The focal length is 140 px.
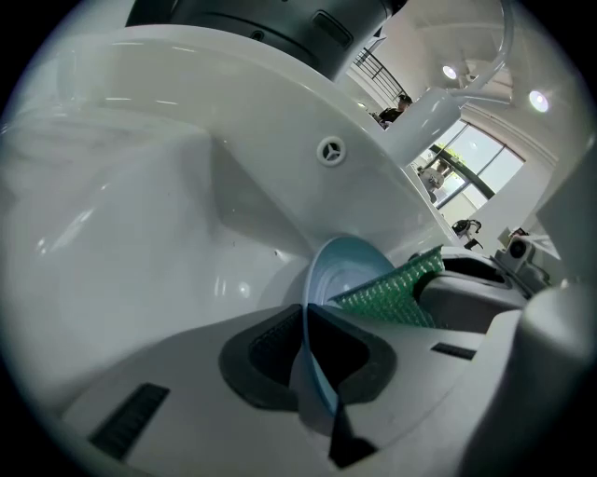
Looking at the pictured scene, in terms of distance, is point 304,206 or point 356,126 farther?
point 304,206

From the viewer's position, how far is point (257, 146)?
101 millimetres

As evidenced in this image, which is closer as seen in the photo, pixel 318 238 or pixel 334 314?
pixel 334 314

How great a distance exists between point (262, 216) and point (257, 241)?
0.028m

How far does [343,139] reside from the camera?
0.353 ft

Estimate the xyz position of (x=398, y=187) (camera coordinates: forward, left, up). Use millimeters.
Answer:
(156, -127, 63)

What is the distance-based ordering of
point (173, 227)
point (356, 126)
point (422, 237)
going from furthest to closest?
point (422, 237) → point (356, 126) → point (173, 227)

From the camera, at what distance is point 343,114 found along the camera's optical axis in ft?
0.305

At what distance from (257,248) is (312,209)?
74 millimetres

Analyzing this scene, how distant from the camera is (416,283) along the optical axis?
0.237ft

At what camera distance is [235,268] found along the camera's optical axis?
4.98 inches

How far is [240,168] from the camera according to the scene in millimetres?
109

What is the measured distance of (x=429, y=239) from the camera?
23.8 centimetres

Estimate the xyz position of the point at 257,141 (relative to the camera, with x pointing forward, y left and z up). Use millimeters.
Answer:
(98, 35, 77)

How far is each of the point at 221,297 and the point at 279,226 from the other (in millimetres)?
95

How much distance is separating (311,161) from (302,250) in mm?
109

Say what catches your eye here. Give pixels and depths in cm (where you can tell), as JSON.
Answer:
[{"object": "plate", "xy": [340, 279]}, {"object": "scrubber", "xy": [393, 291], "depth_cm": 8.0}]

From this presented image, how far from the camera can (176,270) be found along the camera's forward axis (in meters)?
0.085
